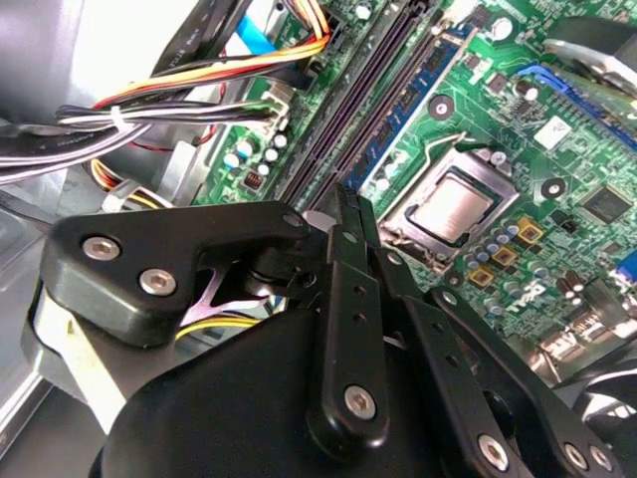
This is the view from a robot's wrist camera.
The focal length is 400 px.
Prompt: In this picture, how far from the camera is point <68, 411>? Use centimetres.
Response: Somewhere near 21.5 centimetres.

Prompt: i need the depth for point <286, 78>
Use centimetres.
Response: 14.7 centimetres from the camera.

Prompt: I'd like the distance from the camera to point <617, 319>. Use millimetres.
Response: About 207 millimetres from the camera.

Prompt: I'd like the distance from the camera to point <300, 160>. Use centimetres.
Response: 18.5 centimetres.

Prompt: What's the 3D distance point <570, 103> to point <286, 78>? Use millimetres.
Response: 130 millimetres or so.

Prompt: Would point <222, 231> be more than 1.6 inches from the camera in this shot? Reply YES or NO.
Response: YES.

